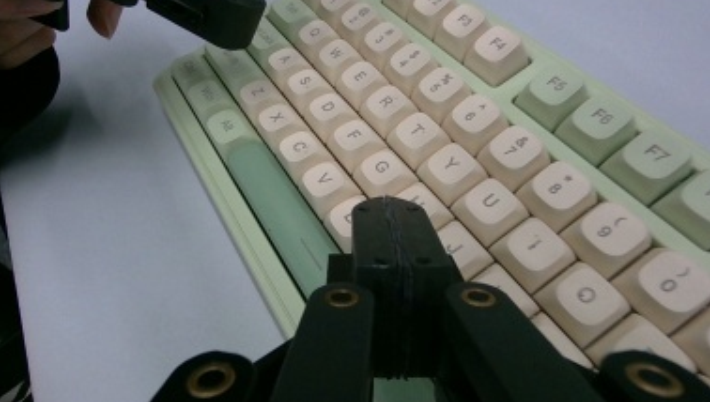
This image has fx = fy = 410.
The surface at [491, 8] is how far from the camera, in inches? I'd say 8.8 in.
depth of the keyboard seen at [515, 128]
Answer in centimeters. Close to 13.8 cm.
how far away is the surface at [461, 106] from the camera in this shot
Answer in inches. Maybe 5.8 in.
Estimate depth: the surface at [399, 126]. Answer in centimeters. It's 15.2 cm away.
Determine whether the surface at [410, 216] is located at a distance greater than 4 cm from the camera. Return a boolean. True
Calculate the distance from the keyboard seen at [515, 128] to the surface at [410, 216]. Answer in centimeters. Estimated: 7.4 cm.
